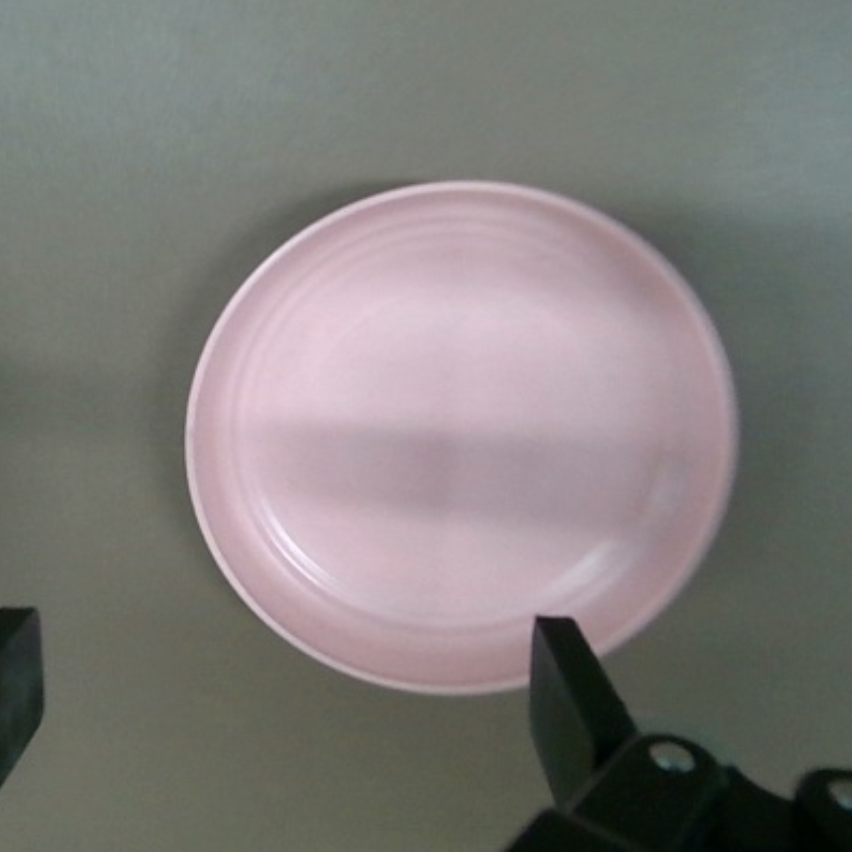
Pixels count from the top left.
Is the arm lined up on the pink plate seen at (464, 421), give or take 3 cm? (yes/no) No
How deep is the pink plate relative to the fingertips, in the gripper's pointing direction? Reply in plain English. 15.7 cm from the fingertips.
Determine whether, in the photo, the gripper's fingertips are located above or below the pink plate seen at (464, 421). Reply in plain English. The gripper's fingertips appear below the pink plate seen at (464, 421) in the photo.
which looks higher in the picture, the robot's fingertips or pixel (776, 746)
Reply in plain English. The robot's fingertips are higher in the picture.
